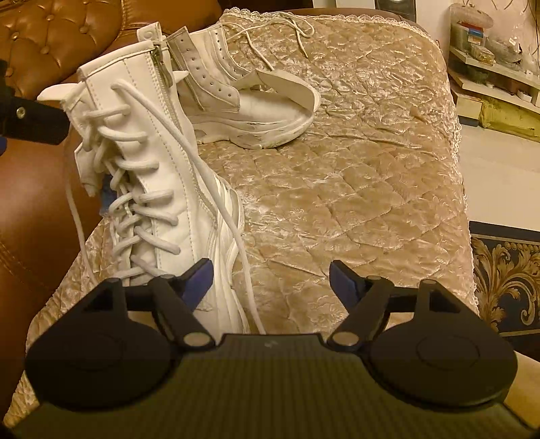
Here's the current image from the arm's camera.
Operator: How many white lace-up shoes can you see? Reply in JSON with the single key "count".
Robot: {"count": 2}
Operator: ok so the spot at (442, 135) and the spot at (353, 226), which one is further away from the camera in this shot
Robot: The spot at (442, 135), I'd say.
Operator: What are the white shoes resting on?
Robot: The white shoes are resting on a shiny beige quilted cover.
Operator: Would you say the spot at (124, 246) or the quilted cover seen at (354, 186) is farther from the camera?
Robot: I think the quilted cover seen at (354, 186).
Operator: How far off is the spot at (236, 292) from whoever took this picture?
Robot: Close to 22.0 cm.
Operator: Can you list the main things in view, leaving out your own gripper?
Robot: White lace-up shoes, beige quilted cover, brown tufted upholstery, shelf with items, dark patterned rug
